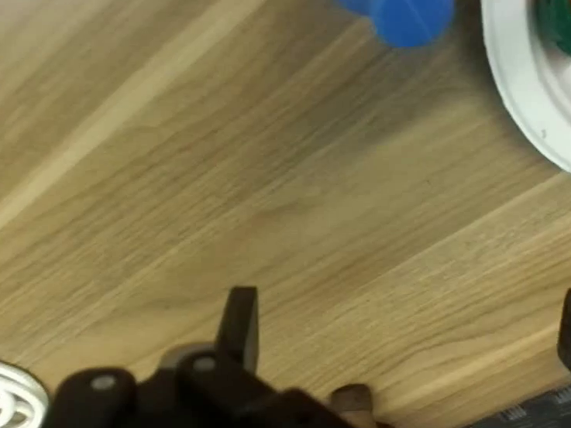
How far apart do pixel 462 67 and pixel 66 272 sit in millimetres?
225

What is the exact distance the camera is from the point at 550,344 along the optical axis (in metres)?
0.36

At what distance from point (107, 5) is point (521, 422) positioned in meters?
0.37

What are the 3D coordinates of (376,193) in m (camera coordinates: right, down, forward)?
(0.045, -0.010, 0.281)

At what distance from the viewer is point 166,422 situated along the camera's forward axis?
111 millimetres

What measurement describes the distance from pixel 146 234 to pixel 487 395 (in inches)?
10.28

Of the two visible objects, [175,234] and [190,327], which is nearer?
[175,234]

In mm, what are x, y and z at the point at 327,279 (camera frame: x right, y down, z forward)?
(24, 37, 316)

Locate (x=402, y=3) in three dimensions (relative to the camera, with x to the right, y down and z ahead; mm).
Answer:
(24, -43, 117)

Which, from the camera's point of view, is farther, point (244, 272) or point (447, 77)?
point (244, 272)

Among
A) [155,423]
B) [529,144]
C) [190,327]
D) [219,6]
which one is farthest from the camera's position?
[190,327]

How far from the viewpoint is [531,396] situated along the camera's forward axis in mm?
393

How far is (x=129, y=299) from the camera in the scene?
323mm

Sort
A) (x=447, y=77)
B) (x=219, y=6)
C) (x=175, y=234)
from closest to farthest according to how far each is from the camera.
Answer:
(x=219, y=6)
(x=447, y=77)
(x=175, y=234)

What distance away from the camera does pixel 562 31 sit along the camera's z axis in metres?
0.20

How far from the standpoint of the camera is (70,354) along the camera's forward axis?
35.1 cm

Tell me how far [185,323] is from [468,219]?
0.17 metres

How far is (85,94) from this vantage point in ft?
0.81

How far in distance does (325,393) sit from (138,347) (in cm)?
12.9

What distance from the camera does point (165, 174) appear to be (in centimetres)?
27.2

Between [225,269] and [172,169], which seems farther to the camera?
[225,269]

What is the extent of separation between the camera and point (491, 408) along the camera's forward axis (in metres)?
0.40

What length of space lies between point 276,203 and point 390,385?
171mm
